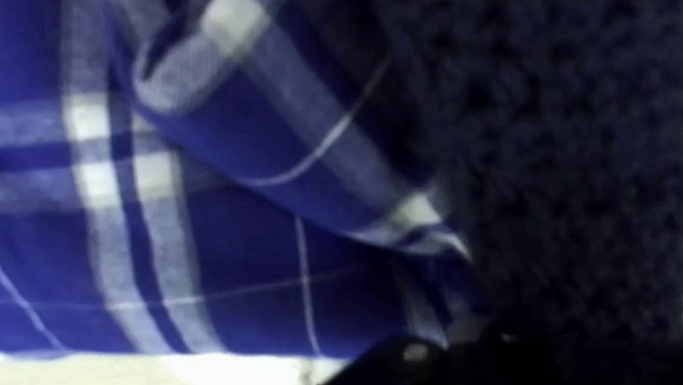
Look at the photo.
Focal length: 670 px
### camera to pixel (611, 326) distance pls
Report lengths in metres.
Roughly 0.117 m

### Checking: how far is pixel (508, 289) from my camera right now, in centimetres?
Roughly 12.1 cm

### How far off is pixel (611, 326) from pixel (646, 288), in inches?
Roughly 0.4 in

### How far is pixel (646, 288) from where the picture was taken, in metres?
Roughly 0.115 m

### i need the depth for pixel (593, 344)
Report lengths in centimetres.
Roughly 11.9 cm

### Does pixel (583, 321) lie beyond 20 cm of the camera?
No

